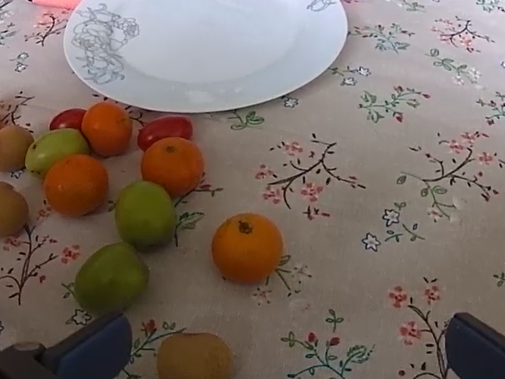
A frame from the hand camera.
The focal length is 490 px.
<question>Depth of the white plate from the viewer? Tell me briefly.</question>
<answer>Looks like 33 cm.</answer>
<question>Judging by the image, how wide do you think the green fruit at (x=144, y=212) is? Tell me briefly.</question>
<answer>Looks like 3 cm.</answer>
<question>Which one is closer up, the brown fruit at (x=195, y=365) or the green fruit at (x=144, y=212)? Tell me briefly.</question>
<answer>The brown fruit is nearer the lens.</answer>
